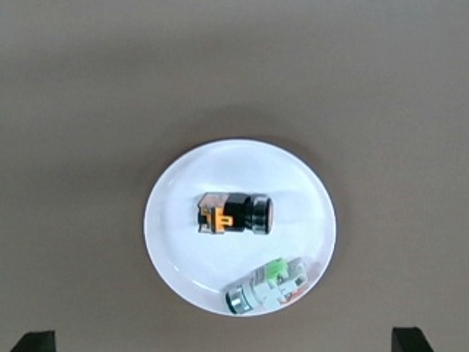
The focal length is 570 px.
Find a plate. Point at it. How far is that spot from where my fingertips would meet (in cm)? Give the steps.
Where the fingertips would meet: at (223, 339), depth ≈ 16.4 cm
Plate: at (201, 263), depth ≈ 56.7 cm
Forward = object depth − fingertip depth = 56.7 − 16.4 = 40.3 cm
Right of the fingertips ≈ -4.8 cm
Down from the fingertips ≈ 7.0 cm
Total distance = √(forward² + right² + down²) = √(40.3² + (-4.8)² + 7.0²) = 41.2 cm
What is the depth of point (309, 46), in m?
0.514
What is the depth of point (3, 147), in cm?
54.5
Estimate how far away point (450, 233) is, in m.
0.560
